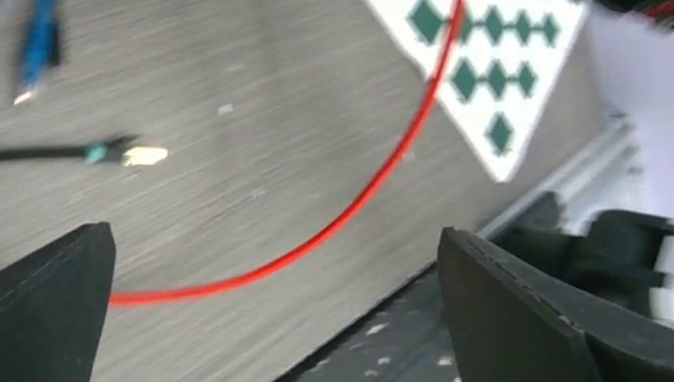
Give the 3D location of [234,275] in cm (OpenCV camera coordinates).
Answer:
(-6.9, 5.6, 42.4)

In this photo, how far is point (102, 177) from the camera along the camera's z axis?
0.36 metres

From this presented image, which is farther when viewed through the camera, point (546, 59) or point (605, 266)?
point (546, 59)

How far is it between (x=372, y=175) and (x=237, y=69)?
0.492 feet

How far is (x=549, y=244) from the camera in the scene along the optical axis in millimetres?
600

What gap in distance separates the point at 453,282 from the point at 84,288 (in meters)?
0.08

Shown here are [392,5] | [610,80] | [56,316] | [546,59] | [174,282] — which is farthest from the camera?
[610,80]

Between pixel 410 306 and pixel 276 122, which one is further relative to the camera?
pixel 410 306

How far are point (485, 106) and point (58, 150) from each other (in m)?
0.41

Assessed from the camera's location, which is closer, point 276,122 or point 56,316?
point 56,316

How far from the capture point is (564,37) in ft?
2.37

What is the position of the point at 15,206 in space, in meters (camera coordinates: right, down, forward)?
(-0.172, 0.008, 0.326)

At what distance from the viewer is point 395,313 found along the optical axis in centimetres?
53.7

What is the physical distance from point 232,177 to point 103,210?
0.302ft

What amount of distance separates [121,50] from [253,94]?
99 mm

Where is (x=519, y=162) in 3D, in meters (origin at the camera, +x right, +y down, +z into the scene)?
(0.183, -0.030, 0.661)

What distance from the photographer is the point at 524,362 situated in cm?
9.9

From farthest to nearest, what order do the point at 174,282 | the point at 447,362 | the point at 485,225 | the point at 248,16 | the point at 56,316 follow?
the point at 485,225 → the point at 447,362 → the point at 248,16 → the point at 174,282 → the point at 56,316

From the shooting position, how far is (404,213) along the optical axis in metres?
0.54

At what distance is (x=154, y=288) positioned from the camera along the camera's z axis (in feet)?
1.26

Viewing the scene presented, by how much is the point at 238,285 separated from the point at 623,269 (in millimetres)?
312

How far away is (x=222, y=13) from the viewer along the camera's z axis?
1.347 feet

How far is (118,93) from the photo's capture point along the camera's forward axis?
363 mm
